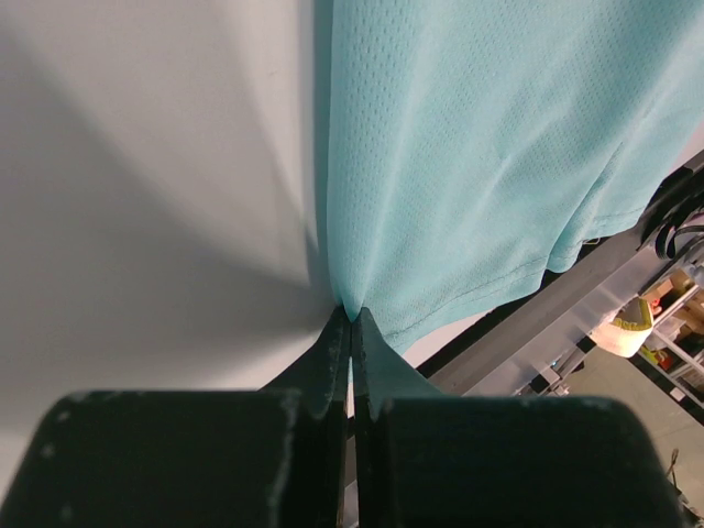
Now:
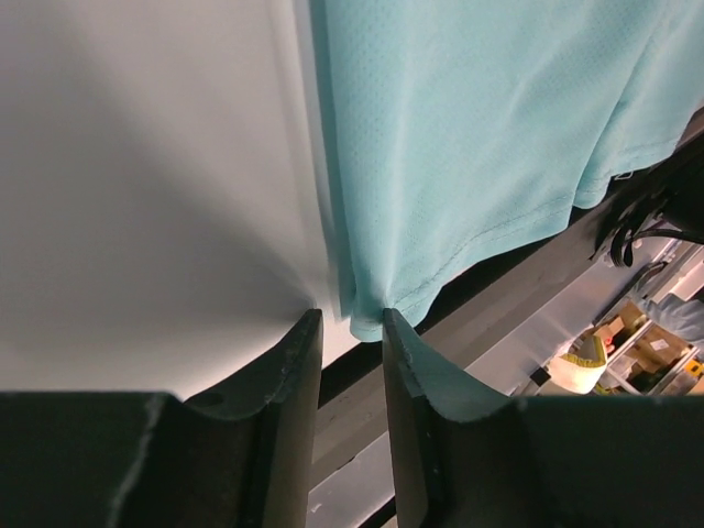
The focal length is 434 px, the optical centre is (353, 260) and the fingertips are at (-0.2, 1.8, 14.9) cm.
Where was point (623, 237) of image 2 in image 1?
[667, 232]
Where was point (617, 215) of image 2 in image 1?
[662, 215]
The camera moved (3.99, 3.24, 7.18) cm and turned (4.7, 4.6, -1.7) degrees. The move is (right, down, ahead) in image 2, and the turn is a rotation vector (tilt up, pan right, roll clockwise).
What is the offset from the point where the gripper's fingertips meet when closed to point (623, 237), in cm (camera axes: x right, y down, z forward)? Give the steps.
Same point in image 1: (667, 232)
Lens distortion: small
With the camera's turn undone = (667, 232) rotated by (-4.7, -4.6, 1.7) degrees = (617, 277)
Shift in y = 277 − 237 = 40 px
Pixels from centre = 277 − 260 = 17 px
Depth = (focal length × move down − pixels from centre × move ahead) / shift = (434 × 3.24 − 17 × 7.18) / 40 = (1406.16 − 122.06) / 40 = 1284.1 / 40 = 32.1 cm
Right of the camera ≈ 20.2 cm
Down from the camera ≈ -1.7 cm
From the fingertips = (right, down, depth) − fingertips = (20.2, -1.7, 32.1) − (-0.2, 1.8, 14.9) = (20.4, -3.5, 17.2) cm
Between the fingers? no
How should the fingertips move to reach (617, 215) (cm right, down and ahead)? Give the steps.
Same point in image 1: (662, 215)
Lens distortion: small
With the camera's turn undone = (662, 215) rotated by (-4.7, -4.6, 1.7) degrees = (612, 260)
Shift in y = 260 − 215 = 45 px
Pixels from centre = 260 − 260 = 0 px
Depth = (focal length × move down − pixels from centre × move ahead) / shift = (434 × 3.24 − 0 × 7.18) / 45 = (1406.16 − 0) / 45 = 1406.16 / 45 = 31.2 cm
Right of the camera ≈ 19.3 cm
Down from the camera ≈ -3.3 cm
From the fingertips = (right, down, depth) − fingertips = (19.3, -3.3, 31.2) − (-0.2, 1.8, 14.9) = (19.5, -5.1, 16.3) cm
Between the fingers? no
